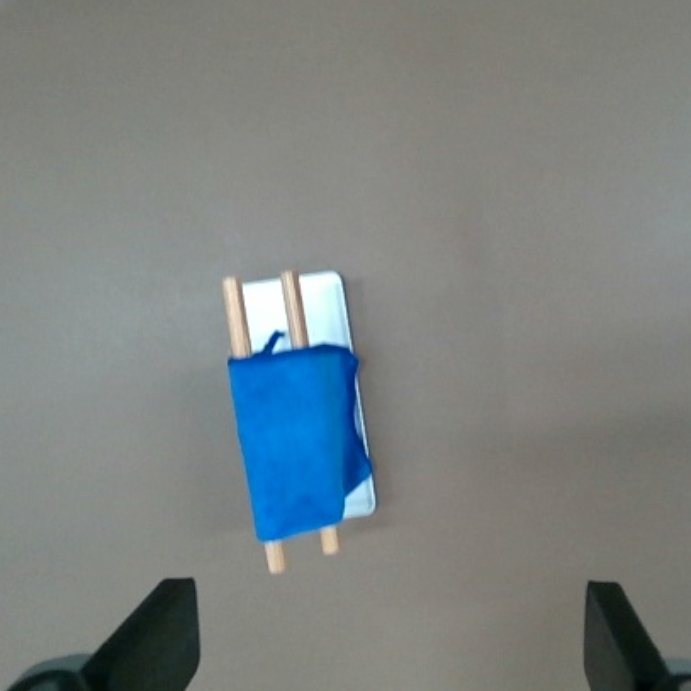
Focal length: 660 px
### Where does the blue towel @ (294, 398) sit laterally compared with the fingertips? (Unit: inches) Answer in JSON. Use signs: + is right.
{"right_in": -4.0}

